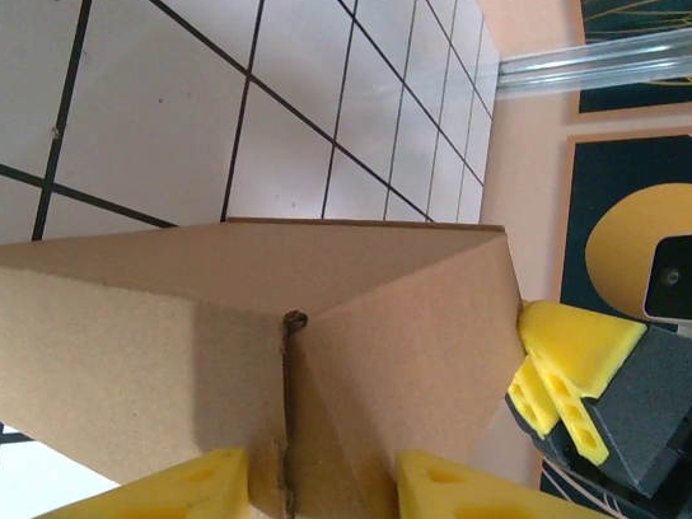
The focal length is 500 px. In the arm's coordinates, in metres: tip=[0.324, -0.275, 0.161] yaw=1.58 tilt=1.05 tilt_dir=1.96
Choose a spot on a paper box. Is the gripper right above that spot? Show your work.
Paper box: pixel (224, 349)
Where the gripper would land: (200, 436)
Error right in the picture ≈ -0.007 m, after correcting for the viewing angle (in raw pixels, the point is right of the landing spot)
Error up in the picture ≈ 0.023 m
Picture right, in the arm's axes = (cos(yaw), sin(yaw)) = (cos(1.58), sin(1.58)) = (-0.009, 1.000)
Picture up, in the arm's axes = (-sin(yaw), cos(yaw)) = (-1.000, -0.009)
Move = error right × picture right + error up × picture up = -0.007 × (-0.009, 1.000) + 0.023 × (-1.000, -0.009) = (-0.023, -0.007) m
Target = tip + move = (0.324, -0.275) + (-0.023, -0.007) = (0.301, -0.282) m
Distance to move = √((-0.023)² + (-0.007)²) = 0.024 m
Lined up (within 0.02 m)? 0.024 ≥ 0.02, so no
